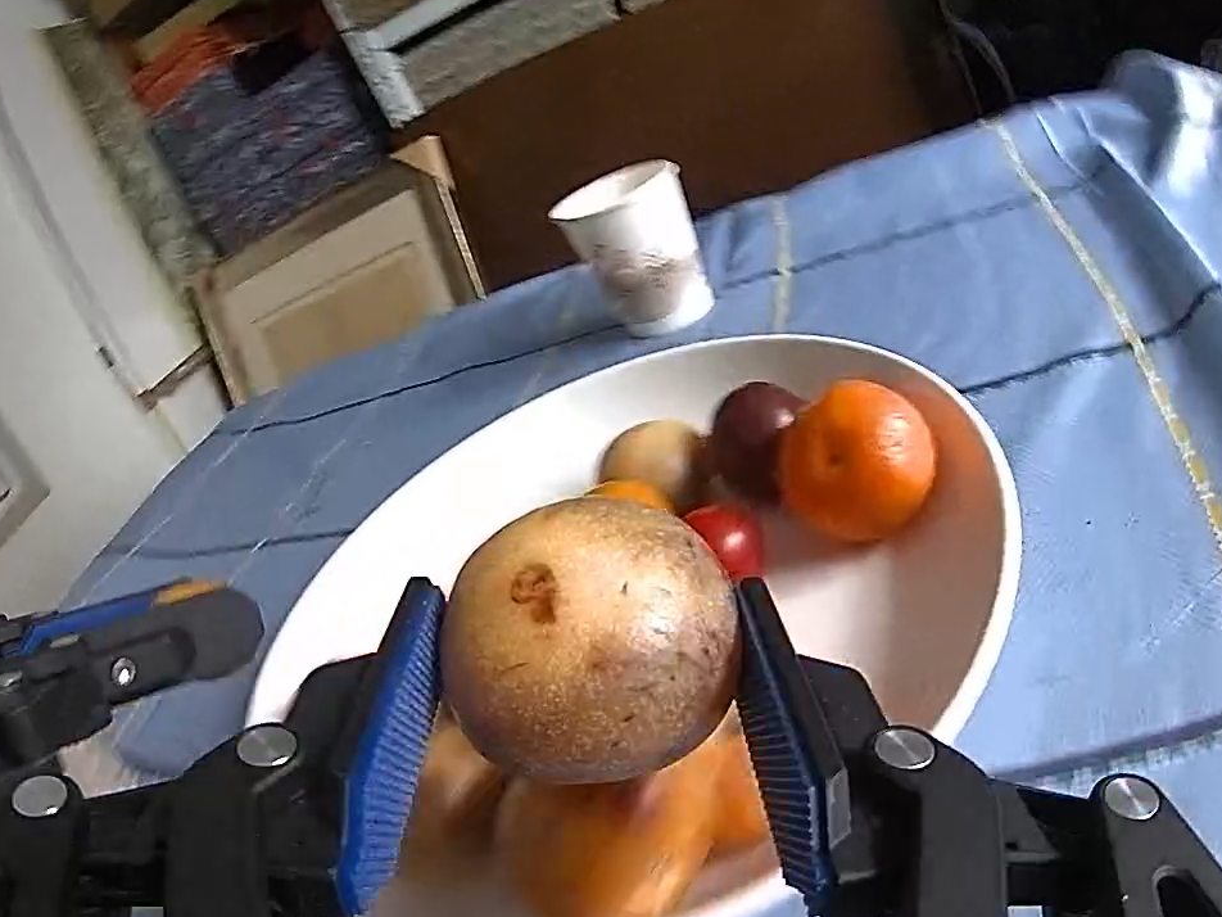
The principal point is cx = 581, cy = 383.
> What are the coordinates, in cm, of the paper cup in a camera-centered frame with axes x right, y down, z forward?
(2.2, -9.5, 41.6)
